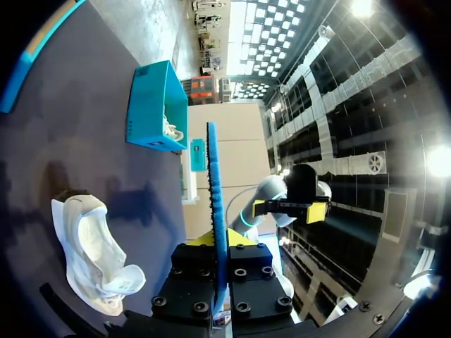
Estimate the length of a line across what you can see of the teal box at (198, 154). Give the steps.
Real size ≈ 40.6 cm
Edges: (198, 139), (198, 171)
Apparent size = 171 − 139 = 32 px
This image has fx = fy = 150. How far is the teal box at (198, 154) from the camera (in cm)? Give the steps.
Distance from the camera = focal length × real size / apparent size = 150 × 40.6 / 32 = 190.3 cm
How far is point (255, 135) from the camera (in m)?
2.552
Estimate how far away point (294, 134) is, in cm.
605.1
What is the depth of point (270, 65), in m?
6.008
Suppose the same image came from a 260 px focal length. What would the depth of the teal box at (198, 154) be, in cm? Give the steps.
Distance from the camera = focal length × real size / apparent size = 260 × 40.6 / 32 = 329.9 cm
